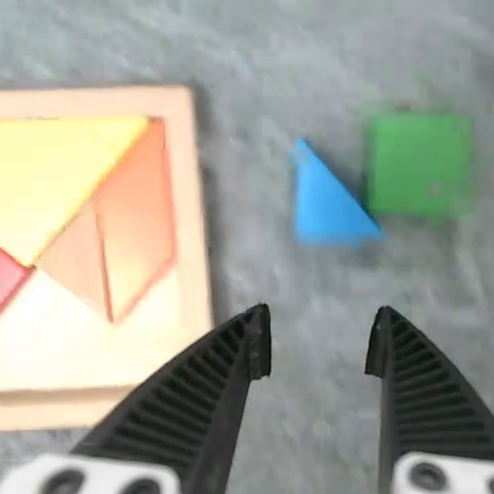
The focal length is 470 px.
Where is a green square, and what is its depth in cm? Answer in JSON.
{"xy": [420, 153], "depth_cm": 17.1}
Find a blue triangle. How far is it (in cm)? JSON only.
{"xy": [330, 216], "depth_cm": 17.6}
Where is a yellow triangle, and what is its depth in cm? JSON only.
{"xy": [33, 170], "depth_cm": 17.0}
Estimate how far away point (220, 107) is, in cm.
17.4
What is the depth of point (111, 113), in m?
0.169
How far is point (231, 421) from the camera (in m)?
0.098
